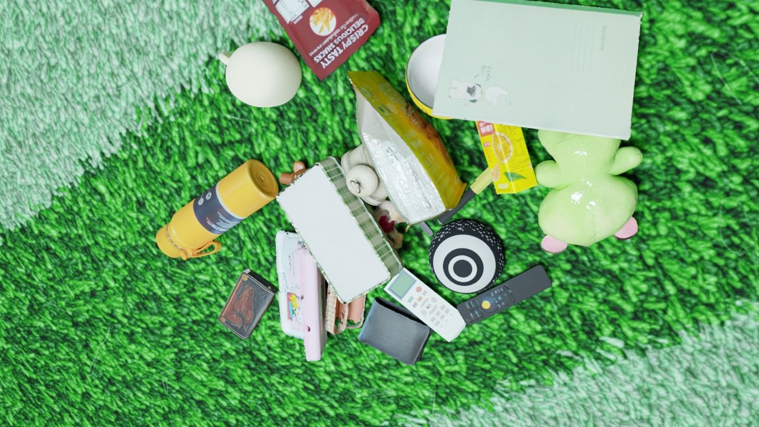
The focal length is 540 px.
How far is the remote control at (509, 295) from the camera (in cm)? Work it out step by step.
Edge pixels: (462, 317), (547, 274)
True span across the view ≈ 15.1 cm
Span in pixels = √((547 − 462)² + (317 − 274)²) = 95 px
Distance from the camera = focal length × true span ÷ span in pixels = 540 × 15.1 ÷ 95 = 85.8 cm
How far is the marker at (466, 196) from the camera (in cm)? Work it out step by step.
Edge pixels: (497, 167), (440, 223)
True span across the view ≈ 12.4 cm
Span in pixels = √((497 − 440)² + (223 − 167)²) = 80 px
Distance from the camera = focal length × true span ÷ span in pixels = 540 × 12.4 ÷ 80 = 83.7 cm
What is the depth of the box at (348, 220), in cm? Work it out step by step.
Edge pixels: (303, 173), (374, 288)
True span across the view ≈ 20.4 cm
Span in pixels = √((374 − 303)² + (288 − 173)²) = 135 px
Distance from the camera = focal length × true span ÷ span in pixels = 540 × 20.4 ÷ 135 = 81.6 cm
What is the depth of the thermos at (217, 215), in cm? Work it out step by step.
Edge pixels: (168, 256), (266, 166)
True span across the view ≈ 22.7 cm
Span in pixels = √((266 − 168)² + (256 − 166)²) = 133 px
Distance from the camera = focal length × true span ÷ span in pixels = 540 × 22.7 ÷ 133 = 92.2 cm
